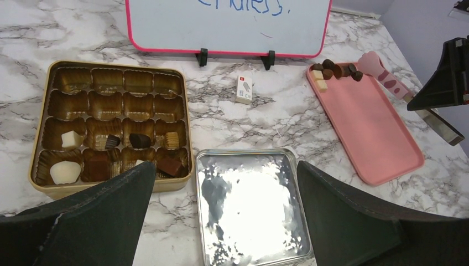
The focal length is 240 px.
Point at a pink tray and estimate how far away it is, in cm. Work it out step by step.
Location: (383, 151)
Endpoints: (344, 77), (397, 177)
Apparent span = sqrt((397 - 344)^2 + (177 - 77)^2) = 113 px
True span ≈ 26.7 cm
Depth = focal length * true span / apparent span = 240 * 26.7 / 113 = 56.7 cm
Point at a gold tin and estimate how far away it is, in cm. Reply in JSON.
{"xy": [118, 100], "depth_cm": 34.7}
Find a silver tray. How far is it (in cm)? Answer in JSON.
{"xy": [254, 234], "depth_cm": 36.4}
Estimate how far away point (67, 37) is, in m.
0.407
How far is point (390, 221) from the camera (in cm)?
6.1
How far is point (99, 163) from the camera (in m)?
0.300
